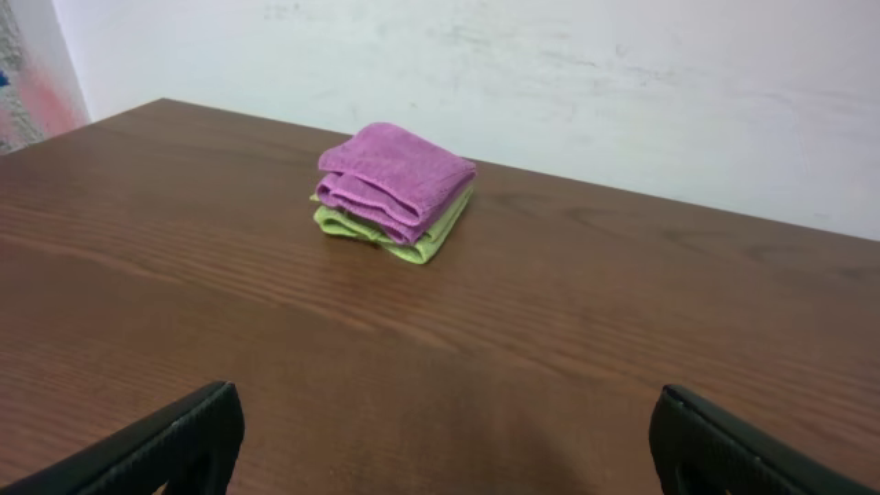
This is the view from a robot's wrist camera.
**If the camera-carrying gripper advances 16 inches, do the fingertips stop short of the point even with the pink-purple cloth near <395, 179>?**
no

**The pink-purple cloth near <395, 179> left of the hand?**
yes

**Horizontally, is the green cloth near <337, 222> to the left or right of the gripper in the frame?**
left

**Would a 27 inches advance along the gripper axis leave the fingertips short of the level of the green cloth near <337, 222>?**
no

